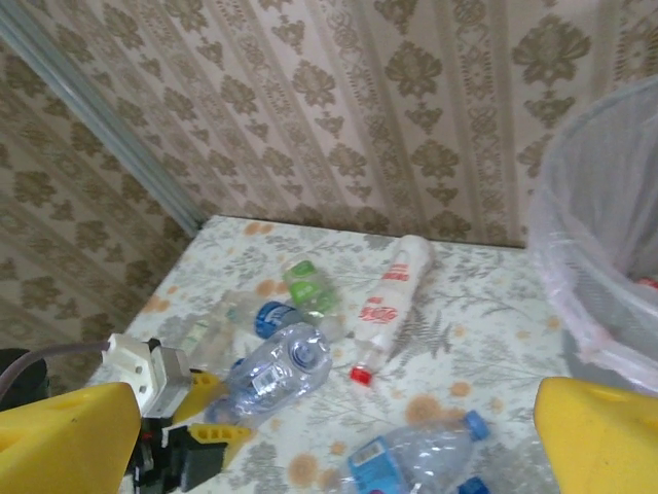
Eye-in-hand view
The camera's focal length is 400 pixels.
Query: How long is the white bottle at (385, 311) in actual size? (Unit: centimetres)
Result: Roughly 23.2 cm
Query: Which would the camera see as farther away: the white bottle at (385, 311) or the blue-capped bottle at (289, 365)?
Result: The white bottle
